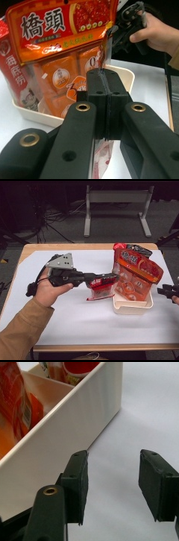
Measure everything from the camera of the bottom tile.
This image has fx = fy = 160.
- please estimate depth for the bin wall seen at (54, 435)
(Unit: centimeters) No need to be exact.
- Approximately 13 cm
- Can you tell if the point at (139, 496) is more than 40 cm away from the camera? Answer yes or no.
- No
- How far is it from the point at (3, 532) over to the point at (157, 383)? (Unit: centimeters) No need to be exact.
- Approximately 27 cm
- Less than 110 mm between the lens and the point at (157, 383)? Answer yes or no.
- No
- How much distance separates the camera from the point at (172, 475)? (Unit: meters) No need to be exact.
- Approximately 0.07 m
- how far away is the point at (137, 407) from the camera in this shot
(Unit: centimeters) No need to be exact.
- Approximately 23 cm
